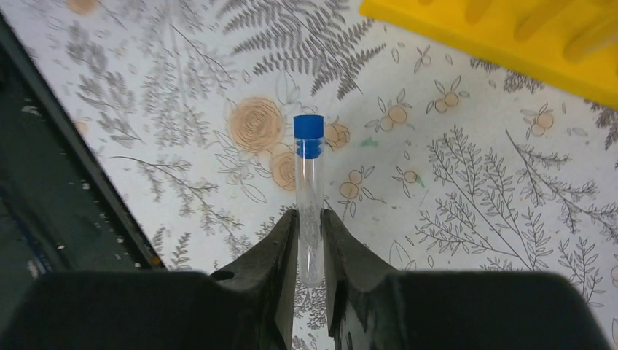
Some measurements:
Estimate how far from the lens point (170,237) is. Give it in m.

0.227

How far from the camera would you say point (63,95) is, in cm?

24.1

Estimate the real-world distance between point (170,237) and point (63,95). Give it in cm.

14.0

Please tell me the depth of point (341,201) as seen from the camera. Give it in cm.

21.5

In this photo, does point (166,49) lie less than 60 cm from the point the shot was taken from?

Yep.

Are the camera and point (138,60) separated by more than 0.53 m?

Nope.

